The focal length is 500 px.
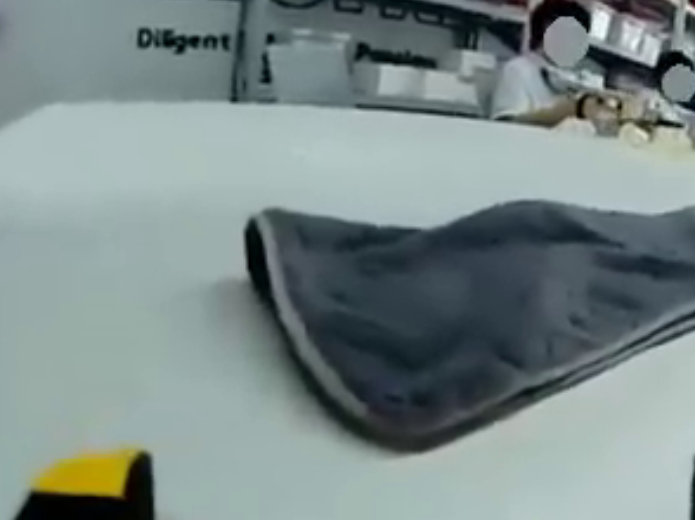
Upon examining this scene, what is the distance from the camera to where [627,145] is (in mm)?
1238

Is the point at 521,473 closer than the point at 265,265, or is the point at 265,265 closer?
the point at 521,473

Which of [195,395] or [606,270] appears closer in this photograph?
[195,395]

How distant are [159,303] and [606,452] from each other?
0.729 feet

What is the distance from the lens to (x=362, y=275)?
249mm

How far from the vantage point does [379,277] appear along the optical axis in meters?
0.249

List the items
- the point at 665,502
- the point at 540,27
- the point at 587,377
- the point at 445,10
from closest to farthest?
1. the point at 665,502
2. the point at 587,377
3. the point at 540,27
4. the point at 445,10

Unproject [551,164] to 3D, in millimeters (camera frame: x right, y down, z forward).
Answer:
(334, -158, 758)

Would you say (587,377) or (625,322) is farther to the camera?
(625,322)

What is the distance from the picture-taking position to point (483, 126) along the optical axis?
1.153 meters

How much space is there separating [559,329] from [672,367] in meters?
0.071

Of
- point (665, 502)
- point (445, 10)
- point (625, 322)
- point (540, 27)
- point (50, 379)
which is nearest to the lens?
point (665, 502)

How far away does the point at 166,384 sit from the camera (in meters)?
0.193

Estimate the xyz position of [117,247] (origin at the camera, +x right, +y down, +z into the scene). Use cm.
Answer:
(-15.7, -0.7, 31.1)

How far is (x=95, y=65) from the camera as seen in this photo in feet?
7.466

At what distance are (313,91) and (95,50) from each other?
1481mm

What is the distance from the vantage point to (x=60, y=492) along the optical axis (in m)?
0.084

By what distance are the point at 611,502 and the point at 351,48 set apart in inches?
116.56

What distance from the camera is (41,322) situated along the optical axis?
218 millimetres

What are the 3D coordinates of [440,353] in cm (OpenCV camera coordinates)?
(3.8, 3.9, 20.4)

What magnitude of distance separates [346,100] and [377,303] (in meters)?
1.670

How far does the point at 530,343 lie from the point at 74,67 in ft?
9.023

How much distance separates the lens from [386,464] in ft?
0.531
